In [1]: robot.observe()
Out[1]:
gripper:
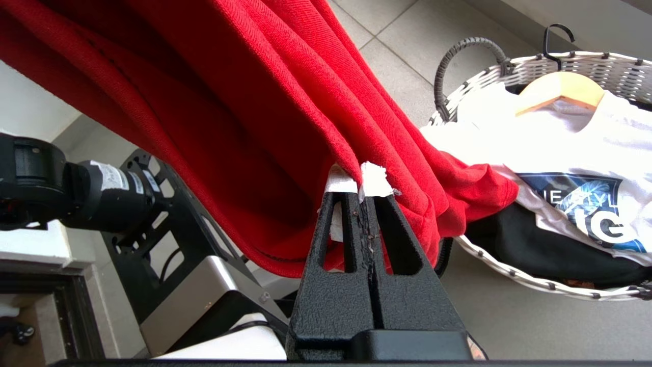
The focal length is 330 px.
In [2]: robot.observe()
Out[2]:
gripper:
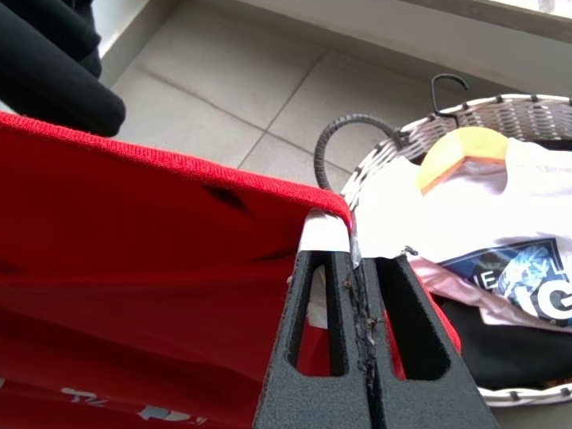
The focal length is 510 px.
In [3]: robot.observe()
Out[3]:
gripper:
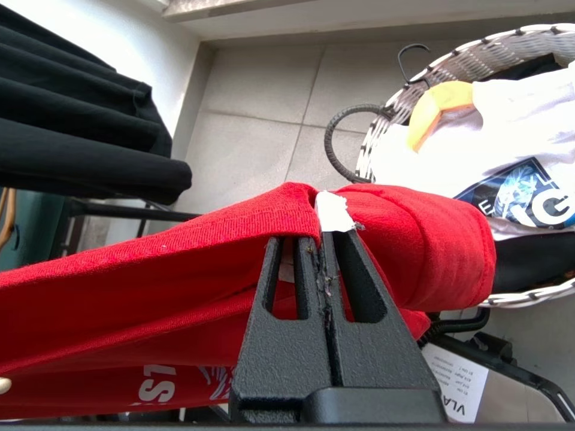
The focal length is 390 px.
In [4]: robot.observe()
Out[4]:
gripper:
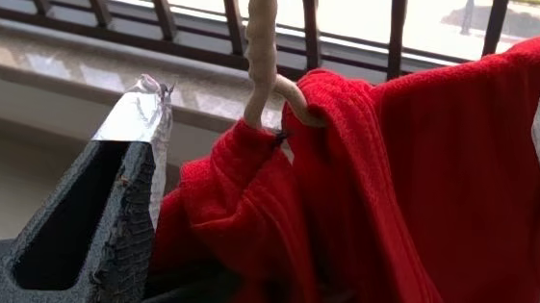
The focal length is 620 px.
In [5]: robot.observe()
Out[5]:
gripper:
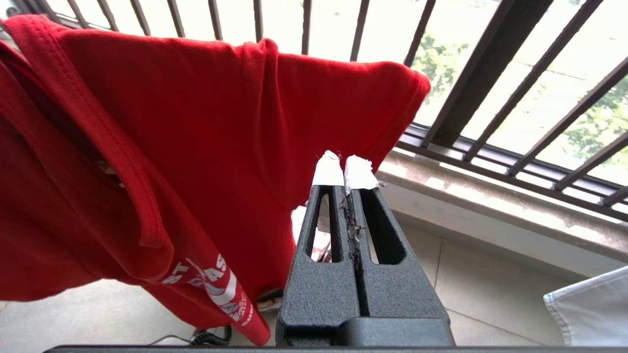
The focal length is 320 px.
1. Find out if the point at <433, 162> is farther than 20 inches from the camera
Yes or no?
yes
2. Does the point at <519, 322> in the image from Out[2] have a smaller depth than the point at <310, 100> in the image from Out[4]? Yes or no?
no
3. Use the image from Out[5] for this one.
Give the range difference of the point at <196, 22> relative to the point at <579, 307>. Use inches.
14.0
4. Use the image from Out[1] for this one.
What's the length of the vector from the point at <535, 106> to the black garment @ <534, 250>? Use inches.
8.2
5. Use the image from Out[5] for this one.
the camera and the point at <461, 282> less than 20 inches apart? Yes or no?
no
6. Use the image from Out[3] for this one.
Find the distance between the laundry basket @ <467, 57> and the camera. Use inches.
21.5
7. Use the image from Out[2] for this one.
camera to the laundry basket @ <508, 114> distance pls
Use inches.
24.0
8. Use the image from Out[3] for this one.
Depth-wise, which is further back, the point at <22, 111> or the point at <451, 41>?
point at <451, 41>
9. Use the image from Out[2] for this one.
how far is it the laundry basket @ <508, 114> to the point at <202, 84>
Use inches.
37.0
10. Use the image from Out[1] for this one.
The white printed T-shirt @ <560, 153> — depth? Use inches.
17.5
